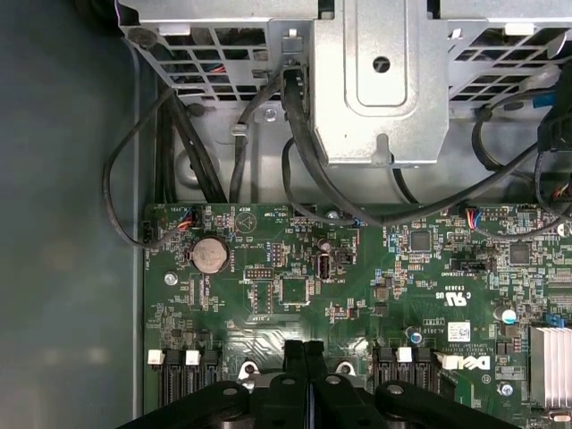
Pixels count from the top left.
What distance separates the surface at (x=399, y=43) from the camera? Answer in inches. 5.0 inches.
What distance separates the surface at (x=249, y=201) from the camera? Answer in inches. 8.8 inches.
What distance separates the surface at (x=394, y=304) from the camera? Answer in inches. 8.1 inches.
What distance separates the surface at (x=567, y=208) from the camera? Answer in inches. 7.6 inches.
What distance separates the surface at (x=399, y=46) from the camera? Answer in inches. 5.0 inches.
